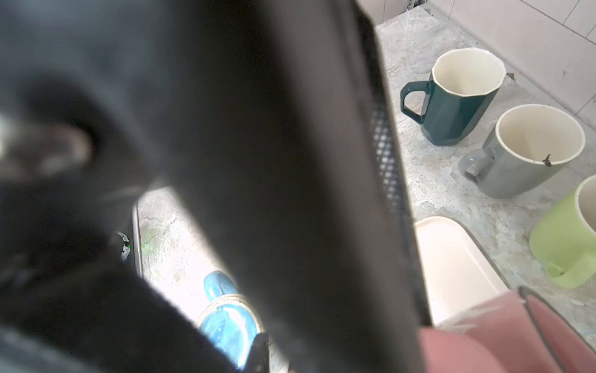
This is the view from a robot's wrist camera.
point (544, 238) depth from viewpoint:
328 millimetres
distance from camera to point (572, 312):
326 millimetres
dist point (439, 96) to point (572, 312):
284 millimetres
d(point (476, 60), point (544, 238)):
229 millimetres
